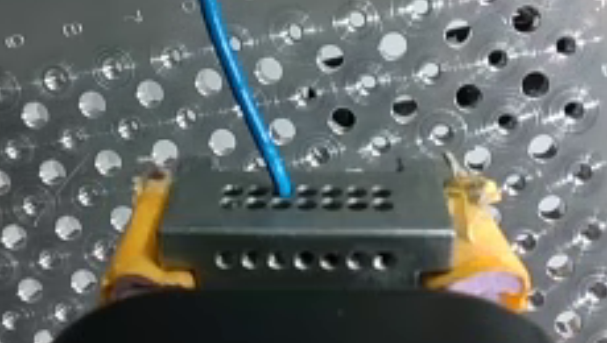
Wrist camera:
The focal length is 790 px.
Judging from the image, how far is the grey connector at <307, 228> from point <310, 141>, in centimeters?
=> 15.5 cm
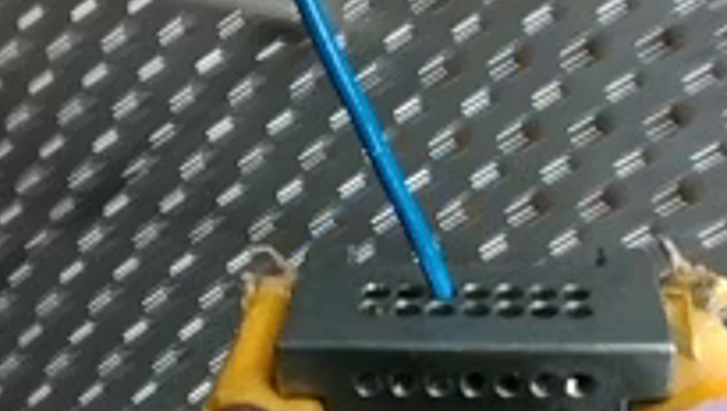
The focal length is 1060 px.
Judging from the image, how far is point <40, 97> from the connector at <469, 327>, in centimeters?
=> 28.3 cm
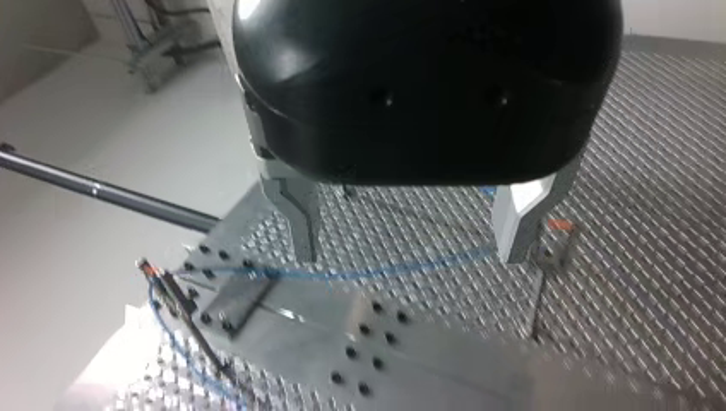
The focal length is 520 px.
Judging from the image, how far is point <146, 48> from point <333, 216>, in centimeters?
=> 187.1 cm
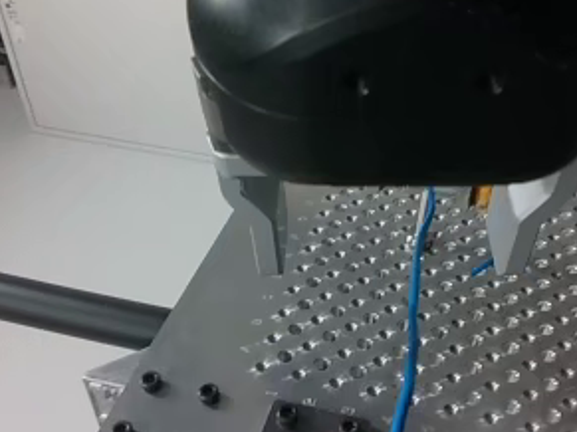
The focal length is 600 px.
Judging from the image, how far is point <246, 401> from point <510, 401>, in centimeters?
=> 13.6 cm
